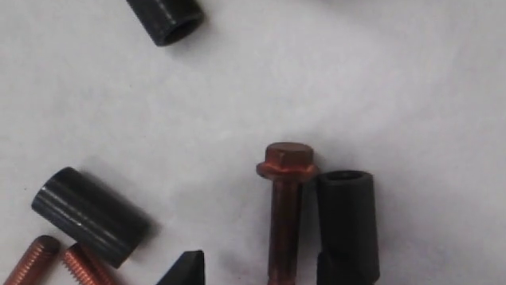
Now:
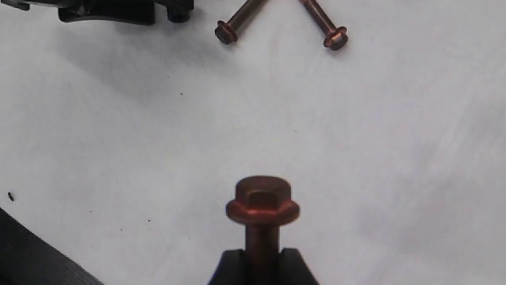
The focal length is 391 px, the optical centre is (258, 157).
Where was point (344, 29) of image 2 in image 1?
out of view
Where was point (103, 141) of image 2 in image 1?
out of view
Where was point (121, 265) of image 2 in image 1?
out of view
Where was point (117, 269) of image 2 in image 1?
out of view
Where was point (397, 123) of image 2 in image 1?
out of view
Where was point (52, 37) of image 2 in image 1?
out of view
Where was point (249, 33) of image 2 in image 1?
out of view
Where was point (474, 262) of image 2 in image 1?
out of view
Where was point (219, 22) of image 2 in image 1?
out of view
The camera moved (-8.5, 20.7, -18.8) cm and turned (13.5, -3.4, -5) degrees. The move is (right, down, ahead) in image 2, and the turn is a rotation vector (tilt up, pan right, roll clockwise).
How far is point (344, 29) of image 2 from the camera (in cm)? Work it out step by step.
Same point in image 1: out of view, so can't triangulate
Depth by eye ≈ 30.0 cm
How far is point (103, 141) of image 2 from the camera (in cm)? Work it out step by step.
Same point in image 1: out of view, so can't triangulate
Depth by eye ≈ 32.6 cm
